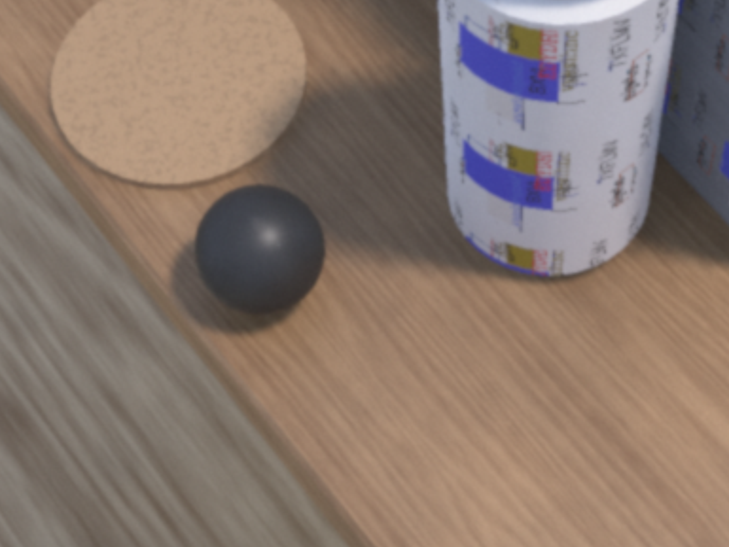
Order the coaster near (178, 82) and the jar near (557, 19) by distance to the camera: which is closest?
The jar.
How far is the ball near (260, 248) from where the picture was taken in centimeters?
51.4 cm.
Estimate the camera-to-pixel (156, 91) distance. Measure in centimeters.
58.4 cm.
